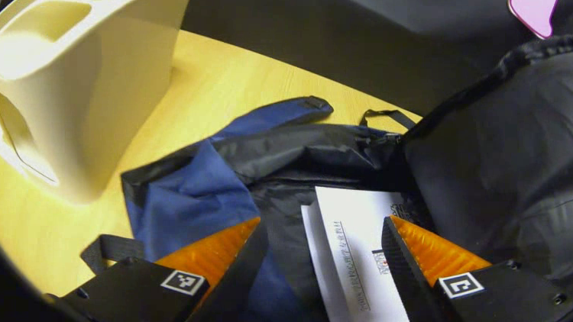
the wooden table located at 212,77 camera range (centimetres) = 32
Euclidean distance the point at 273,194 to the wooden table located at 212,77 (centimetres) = 22
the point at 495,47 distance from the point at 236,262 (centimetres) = 56
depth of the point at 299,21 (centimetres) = 36
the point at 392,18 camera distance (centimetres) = 32
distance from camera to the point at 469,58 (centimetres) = 34
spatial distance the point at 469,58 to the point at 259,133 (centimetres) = 45
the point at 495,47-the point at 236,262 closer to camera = point at 236,262
